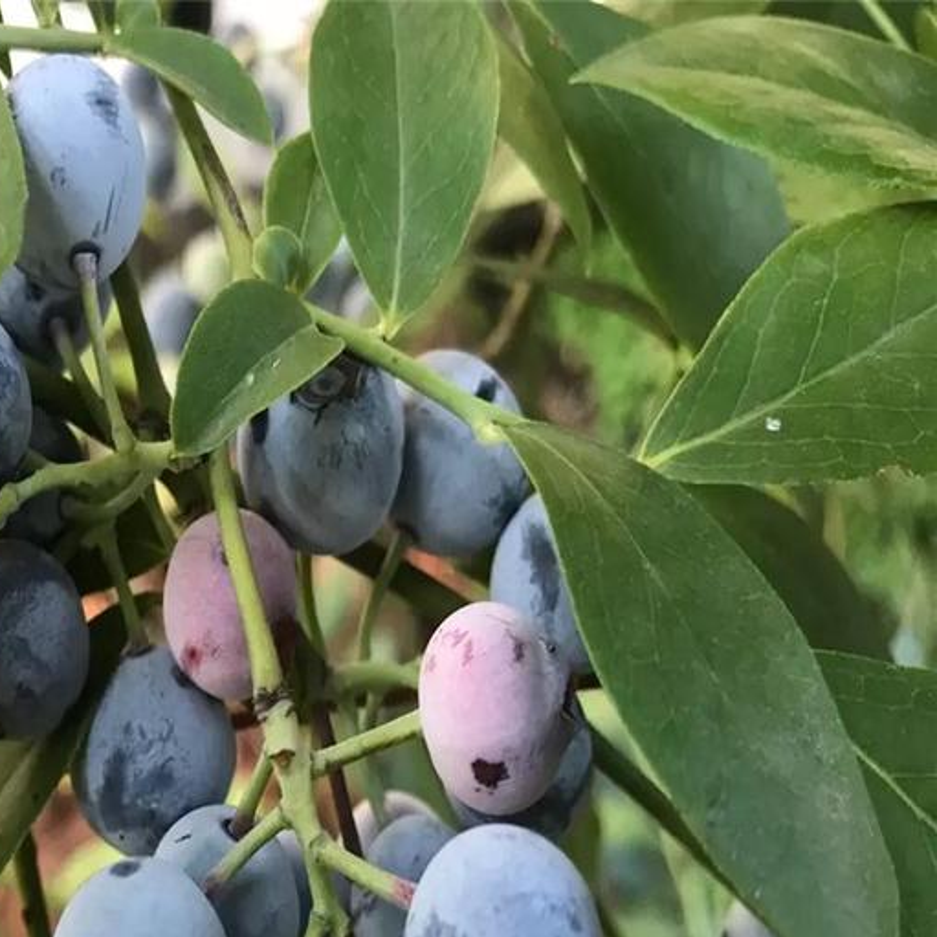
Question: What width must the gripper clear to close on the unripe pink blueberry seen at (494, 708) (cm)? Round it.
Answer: 1cm

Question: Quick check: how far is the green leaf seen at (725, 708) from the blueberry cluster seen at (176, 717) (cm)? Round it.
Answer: 5cm

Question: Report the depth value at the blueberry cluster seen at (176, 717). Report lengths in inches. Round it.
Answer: 7in

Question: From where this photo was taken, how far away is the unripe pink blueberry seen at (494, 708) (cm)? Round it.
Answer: 15cm

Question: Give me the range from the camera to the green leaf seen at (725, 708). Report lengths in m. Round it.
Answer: 0.14m

